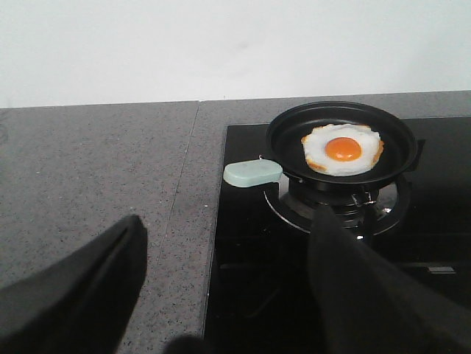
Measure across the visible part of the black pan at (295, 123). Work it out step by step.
Actual size ~ 15.9 cm
Edges: (267, 145), (416, 145)
Apparent size = 416 - 267 = 149 px
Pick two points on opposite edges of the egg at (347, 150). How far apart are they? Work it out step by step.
Actual size ~ 8.8 cm
Edges: (304, 150), (382, 150)
Apparent size = 382 - 304 = 78 px
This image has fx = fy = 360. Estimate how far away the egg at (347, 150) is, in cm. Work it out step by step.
Depth = focal length * actual size / apparent size = 360 * 8.8 / 78 = 40.6 cm
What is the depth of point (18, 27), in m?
0.631
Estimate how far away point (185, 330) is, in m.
0.335
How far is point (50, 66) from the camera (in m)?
0.673
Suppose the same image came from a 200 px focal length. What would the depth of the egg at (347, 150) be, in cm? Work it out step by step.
Depth = focal length * actual size / apparent size = 200 * 8.8 / 78 = 22.6 cm
